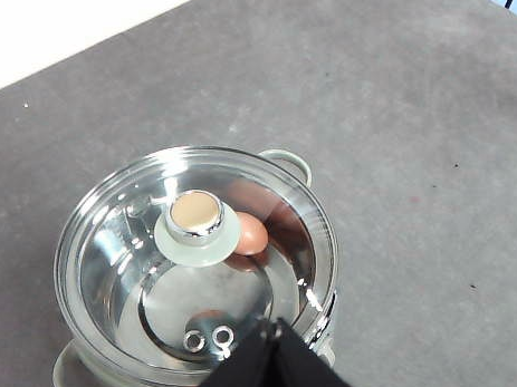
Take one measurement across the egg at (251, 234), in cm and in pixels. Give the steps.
True size ≈ 4.1 cm
Edges: (250, 254), (253, 215)
Size in the image = √((253 − 250)² + (254 − 215)²) = 39 px
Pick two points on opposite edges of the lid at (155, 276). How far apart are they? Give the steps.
True size ≈ 24.2 cm
Edges: (66, 319), (317, 201)
Size in the image = √((317 − 66)² + (319 − 201)²) = 277 px
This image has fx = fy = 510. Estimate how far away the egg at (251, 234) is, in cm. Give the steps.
Distance from the camera = focal length × true size / size in the image = 510 × 4.1 / 39 = 53.6 cm
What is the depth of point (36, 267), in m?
0.580
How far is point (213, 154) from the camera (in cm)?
50.9
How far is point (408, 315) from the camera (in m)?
0.568
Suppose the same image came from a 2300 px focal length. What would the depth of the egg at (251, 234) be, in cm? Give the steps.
Distance from the camera = focal length × true size / size in the image = 2300 × 4.1 / 39 = 241.8 cm
